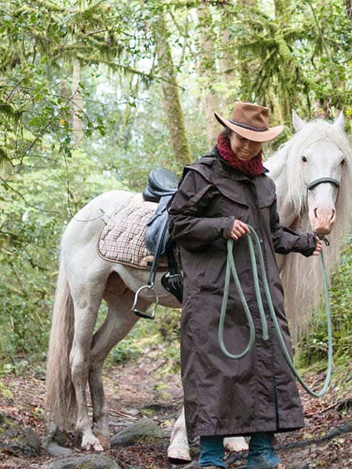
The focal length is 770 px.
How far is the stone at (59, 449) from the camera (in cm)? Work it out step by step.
Opposite edges: (43, 440), (71, 455)
True size: about 23.2 cm
Size in pixels = sqrt((71 - 43)^2 + (455 - 440)^2) = 32 px
Depth = focal length * true size / size in pixels = 770 * 23.2 / 32 = 558.2 cm
